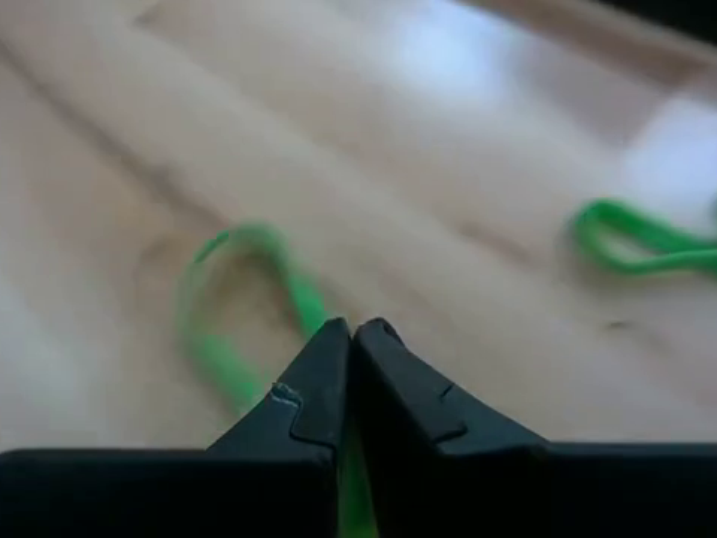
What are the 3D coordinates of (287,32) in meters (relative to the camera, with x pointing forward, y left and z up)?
(0.153, 0.023, 0.076)

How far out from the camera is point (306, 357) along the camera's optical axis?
8.5cm

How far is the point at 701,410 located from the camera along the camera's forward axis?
0.321 feet

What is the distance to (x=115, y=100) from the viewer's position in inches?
5.65

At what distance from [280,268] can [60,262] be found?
5.9 cm

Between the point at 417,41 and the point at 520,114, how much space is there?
0.132ft

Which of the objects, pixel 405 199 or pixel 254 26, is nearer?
pixel 405 199

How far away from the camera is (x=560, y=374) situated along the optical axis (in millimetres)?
102

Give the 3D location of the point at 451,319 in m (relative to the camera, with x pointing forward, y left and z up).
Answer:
(0.108, -0.020, -0.011)

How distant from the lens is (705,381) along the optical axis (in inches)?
3.94

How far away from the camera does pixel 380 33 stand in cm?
15.0

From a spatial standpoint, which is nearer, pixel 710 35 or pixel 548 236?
pixel 548 236

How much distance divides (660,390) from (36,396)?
13.1cm

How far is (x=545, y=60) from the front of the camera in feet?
0.460

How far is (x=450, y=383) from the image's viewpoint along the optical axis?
78 millimetres

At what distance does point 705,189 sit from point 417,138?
0.067 m
